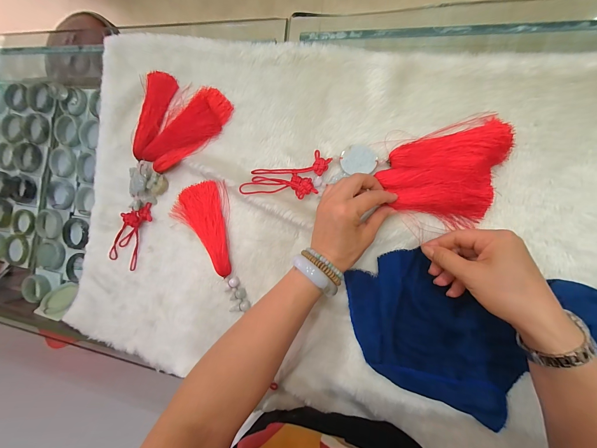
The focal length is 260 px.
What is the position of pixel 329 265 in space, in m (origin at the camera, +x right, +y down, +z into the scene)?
(0.036, 0.049, 0.300)

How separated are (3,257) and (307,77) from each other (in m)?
0.854

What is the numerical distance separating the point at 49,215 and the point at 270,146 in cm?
61.2

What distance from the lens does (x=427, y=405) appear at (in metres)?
0.353

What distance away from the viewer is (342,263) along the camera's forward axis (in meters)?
0.304

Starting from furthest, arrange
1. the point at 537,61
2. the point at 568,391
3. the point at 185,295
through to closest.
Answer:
the point at 185,295 > the point at 537,61 > the point at 568,391

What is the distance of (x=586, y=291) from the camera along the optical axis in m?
0.297

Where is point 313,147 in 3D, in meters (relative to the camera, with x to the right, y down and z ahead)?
(0.021, -0.110, 0.373)

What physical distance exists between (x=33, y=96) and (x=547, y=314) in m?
1.108

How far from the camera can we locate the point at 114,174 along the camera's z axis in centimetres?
44.4

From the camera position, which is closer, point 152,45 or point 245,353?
point 245,353

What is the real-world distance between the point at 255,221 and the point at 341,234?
0.161 metres

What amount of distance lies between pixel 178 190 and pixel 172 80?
17.9 centimetres

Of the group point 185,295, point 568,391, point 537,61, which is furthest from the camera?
point 185,295

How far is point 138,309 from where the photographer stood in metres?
0.453

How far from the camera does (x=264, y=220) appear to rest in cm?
39.6

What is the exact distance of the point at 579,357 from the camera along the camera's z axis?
203 millimetres

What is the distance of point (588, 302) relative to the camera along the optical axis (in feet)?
0.965

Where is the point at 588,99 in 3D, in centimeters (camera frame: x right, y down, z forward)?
(33.1, -14.3, 29.5)

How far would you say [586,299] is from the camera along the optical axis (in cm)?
29.5

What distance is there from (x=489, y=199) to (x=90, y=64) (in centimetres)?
87.7

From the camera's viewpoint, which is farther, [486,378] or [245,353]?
[486,378]

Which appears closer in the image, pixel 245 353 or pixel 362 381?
pixel 245 353
